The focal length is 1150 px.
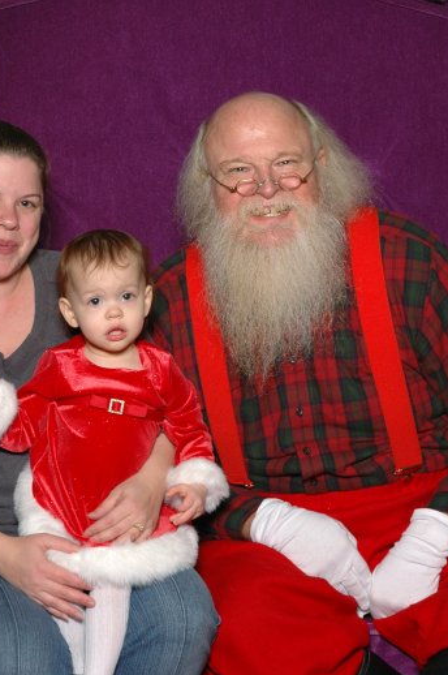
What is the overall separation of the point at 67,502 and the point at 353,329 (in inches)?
30.3

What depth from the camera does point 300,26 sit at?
292 centimetres

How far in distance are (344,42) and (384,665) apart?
1.56 m

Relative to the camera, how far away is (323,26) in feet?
9.58

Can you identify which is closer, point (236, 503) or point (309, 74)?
point (236, 503)

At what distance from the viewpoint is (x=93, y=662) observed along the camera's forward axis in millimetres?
1911

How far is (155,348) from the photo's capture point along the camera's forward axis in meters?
2.21

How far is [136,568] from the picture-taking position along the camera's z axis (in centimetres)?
199

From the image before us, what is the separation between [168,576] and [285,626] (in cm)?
23

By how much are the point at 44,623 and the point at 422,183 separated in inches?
59.7

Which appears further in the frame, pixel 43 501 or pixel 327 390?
pixel 327 390

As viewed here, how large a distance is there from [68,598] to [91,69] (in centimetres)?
142

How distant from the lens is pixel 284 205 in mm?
2489

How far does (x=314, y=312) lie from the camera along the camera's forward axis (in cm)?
248

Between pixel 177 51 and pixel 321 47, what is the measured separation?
14.1 inches

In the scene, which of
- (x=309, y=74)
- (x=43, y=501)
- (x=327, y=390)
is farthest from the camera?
(x=309, y=74)

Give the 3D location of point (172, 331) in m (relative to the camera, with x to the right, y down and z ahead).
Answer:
(-0.11, -0.01, 2.55)

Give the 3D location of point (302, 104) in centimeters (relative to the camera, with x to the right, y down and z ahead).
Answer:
(19, -55, 277)

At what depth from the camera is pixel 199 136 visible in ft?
8.83

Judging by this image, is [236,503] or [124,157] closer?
[236,503]

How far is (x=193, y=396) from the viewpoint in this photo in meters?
2.22

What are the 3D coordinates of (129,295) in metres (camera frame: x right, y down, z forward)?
(-0.17, -0.08, 2.09)

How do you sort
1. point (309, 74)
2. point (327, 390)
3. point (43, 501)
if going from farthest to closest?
point (309, 74)
point (327, 390)
point (43, 501)
